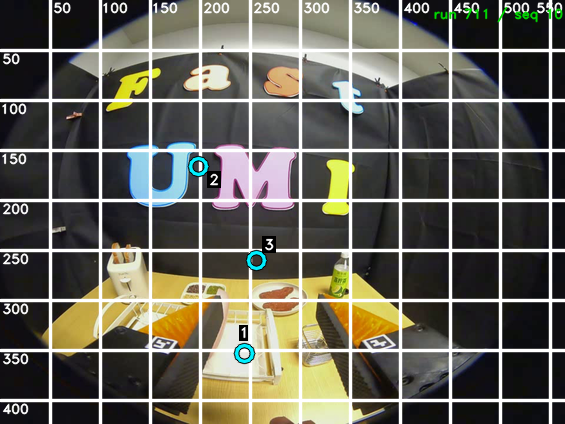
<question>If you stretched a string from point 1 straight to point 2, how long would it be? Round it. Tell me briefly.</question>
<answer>The distance of point 1 from point 2 is about 77 cm.</answer>
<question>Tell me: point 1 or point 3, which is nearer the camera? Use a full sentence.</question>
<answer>From the camera's viewpoint, the closer of point 1 and point 3 is point 1.</answer>
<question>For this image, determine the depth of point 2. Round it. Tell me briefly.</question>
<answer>Judging by eye, point 2 is 73 cm from the camera.</answer>
